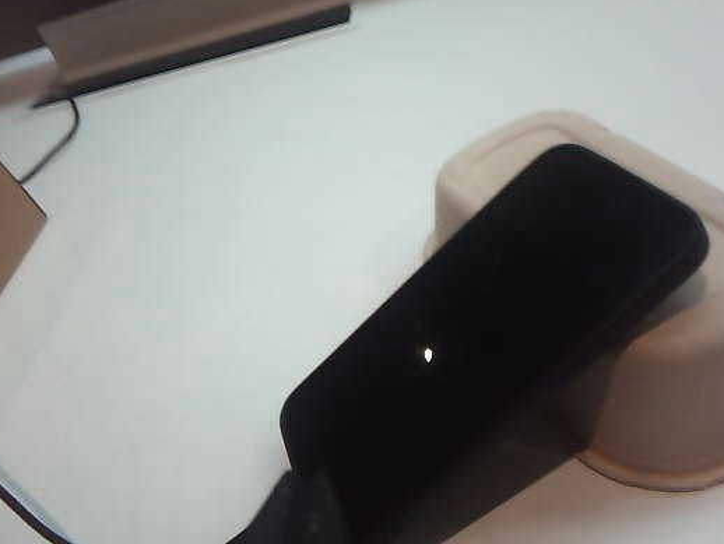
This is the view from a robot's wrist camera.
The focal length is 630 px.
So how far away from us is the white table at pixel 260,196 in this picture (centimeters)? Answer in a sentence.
It's about 43.1 cm away.
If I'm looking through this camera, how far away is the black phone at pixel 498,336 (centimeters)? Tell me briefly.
Maybe 21.7 cm.
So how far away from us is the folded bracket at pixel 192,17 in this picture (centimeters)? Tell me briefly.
About 70.8 cm from the camera.
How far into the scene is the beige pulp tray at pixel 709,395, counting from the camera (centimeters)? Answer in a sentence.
The camera is 20.6 cm from the beige pulp tray at pixel 709,395.
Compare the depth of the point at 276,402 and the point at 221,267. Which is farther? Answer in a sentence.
The point at 221,267 is more distant.
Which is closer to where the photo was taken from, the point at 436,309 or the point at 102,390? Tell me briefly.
The point at 436,309, it seems.
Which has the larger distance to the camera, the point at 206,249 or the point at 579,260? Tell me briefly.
Farther: the point at 206,249
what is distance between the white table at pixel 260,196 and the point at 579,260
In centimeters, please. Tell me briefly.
Roughly 26.4 cm.
